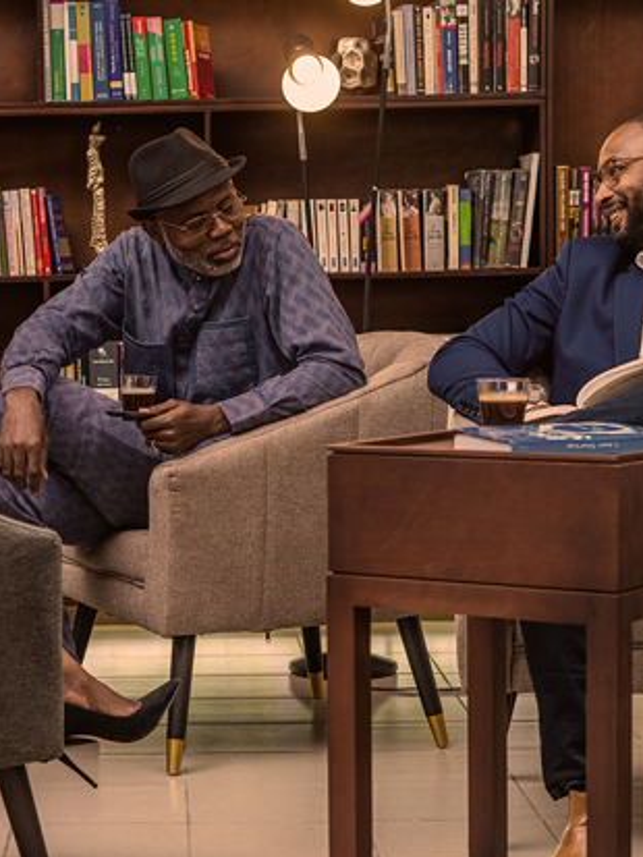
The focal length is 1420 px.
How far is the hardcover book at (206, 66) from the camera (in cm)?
396.9
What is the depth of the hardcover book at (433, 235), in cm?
402.3
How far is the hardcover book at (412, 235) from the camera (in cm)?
402.7
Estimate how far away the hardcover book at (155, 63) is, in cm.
394.1
